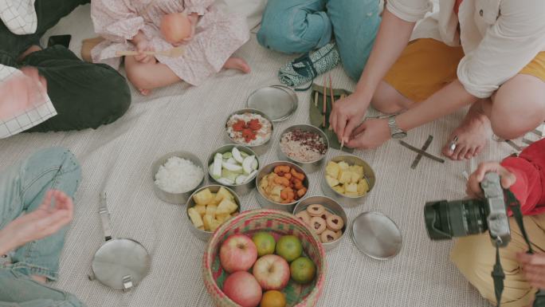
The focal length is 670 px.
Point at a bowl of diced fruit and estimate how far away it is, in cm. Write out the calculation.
Location: (211, 209)
Endpoints: (190, 229), (232, 190)
Apparent size = √((232 - 190)² + (229 - 190)²) = 57 px
Real size ≈ 13.4 cm
Distance = focal length × real size / apparent size = 670 × 13.4 / 57 = 157.5 cm
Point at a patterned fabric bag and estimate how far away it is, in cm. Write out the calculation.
Location: (309, 66)
Endpoints: (280, 81), (338, 51)
Apparent size = √((338 - 280)² + (81 - 51)²) = 65 px
Real size ≈ 18.9 cm
Distance = focal length × real size / apparent size = 670 × 18.9 / 65 = 194.8 cm
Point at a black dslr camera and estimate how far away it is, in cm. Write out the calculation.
Location: (471, 215)
Endpoints: (425, 223), (506, 209)
Apparent size = √((506 - 425)² + (223 - 209)²) = 82 px
Real size ≈ 15.9 cm
Distance = focal length × real size / apparent size = 670 × 15.9 / 82 = 129.9 cm
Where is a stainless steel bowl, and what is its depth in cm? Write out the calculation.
Location: (193, 203)
Endpoints: (192, 233), (224, 186)
Apparent size = √((224 - 192)² + (233 - 186)²) = 57 px
Real size ≈ 13.1 cm
Distance = focal length × real size / apparent size = 670 × 13.1 / 57 = 154.0 cm
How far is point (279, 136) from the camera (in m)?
1.785
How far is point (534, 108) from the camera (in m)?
1.518
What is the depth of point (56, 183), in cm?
159.0
